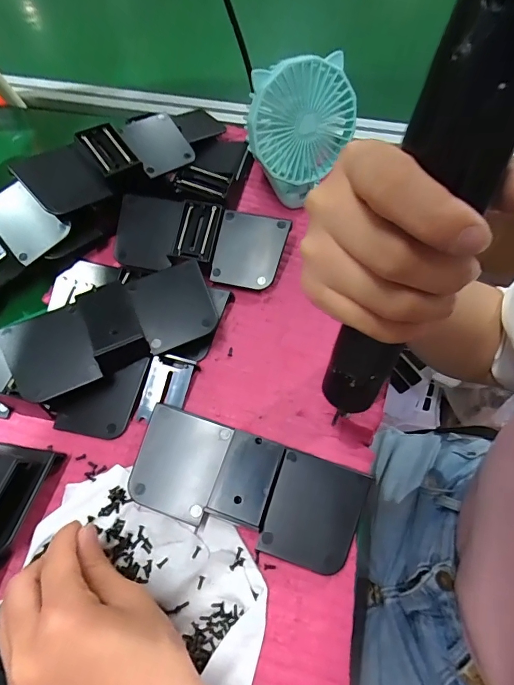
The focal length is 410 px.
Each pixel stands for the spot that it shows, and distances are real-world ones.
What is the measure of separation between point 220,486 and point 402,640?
0.300 meters

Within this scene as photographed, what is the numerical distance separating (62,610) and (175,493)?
4.01 inches

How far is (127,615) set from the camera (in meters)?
0.213

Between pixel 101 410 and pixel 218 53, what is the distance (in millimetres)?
1121

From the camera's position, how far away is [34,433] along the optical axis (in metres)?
0.329

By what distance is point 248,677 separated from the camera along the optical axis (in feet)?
0.823

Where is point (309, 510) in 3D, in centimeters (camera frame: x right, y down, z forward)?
(3.7, 11.6, 28.4)

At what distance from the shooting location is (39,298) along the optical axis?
1.293 feet

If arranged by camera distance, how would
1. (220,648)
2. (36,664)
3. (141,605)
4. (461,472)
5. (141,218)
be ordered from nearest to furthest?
(36,664) < (141,605) < (220,648) < (141,218) < (461,472)

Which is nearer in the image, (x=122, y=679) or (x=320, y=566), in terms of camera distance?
(x=122, y=679)

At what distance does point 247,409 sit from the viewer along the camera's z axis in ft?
1.103

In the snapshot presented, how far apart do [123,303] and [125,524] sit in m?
0.165

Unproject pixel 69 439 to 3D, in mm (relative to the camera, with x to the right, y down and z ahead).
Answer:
(-149, 77, 326)

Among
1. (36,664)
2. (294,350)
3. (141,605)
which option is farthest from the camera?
(294,350)

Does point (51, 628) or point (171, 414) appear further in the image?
point (171, 414)

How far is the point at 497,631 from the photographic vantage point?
274 millimetres

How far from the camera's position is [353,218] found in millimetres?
168

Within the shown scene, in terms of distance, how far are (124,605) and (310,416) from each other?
0.581 feet

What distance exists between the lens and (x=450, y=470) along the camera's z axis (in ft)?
1.472

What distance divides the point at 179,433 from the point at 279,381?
3.67 inches

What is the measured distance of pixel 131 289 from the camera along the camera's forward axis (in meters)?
0.342

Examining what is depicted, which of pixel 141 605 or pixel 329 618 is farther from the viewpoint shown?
pixel 329 618

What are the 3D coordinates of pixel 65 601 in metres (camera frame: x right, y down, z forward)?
(-0.094, 0.127, 0.200)
